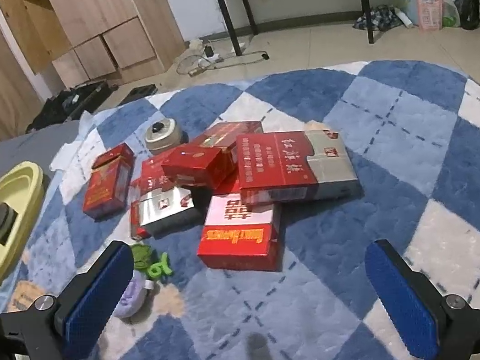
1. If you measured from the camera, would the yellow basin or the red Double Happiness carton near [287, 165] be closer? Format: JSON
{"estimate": "red Double Happiness carton"}
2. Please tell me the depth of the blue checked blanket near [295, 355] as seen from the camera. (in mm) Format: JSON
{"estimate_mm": 173}
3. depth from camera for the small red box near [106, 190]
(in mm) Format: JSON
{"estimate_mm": 332}
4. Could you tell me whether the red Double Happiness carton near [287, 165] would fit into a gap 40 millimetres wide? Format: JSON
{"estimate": false}
